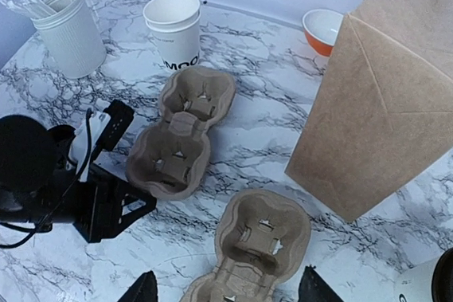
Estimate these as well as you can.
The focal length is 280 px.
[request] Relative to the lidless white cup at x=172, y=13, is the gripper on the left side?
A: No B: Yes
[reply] A: No
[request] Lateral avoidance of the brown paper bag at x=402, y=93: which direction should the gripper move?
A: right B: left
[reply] B: left
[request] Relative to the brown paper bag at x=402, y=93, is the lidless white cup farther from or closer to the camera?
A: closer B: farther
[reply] B: farther
